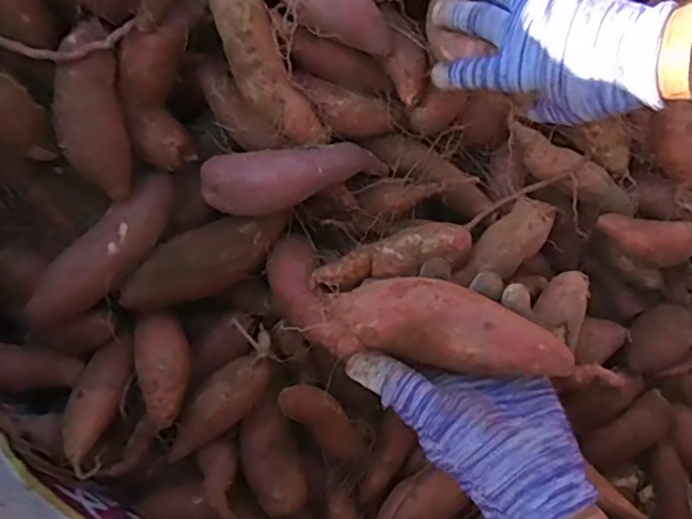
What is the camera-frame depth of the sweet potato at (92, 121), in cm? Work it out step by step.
Opposite edges: (80, 21), (114, 201)
Actual size across the view ≈ 12.1 cm
Size in pixels = √((114 − 80)² + (201 − 21)²) = 183 px
Focal length ≈ 640 px
Distance from the camera = focal length × actual size / size in pixels = 640 × 12.1 / 183 = 42.3 cm
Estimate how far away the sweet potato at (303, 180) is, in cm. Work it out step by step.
Opposite edges: (200, 190), (385, 169)
Actual size across the view ≈ 13.3 cm
Size in pixels = √((385 − 200)² + (190 − 169)²) = 186 px
Distance from the camera = focal length × actual size / size in pixels = 640 × 13.3 / 186 = 45.8 cm
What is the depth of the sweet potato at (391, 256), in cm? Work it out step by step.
Opposite edges: (313, 278), (470, 233)
Actual size across the view ≈ 11.9 cm
Size in pixels = √((470 − 313)² + (278 − 233)²) = 163 px
Distance from the camera = focal length × actual size / size in pixels = 640 × 11.9 / 163 = 46.7 cm
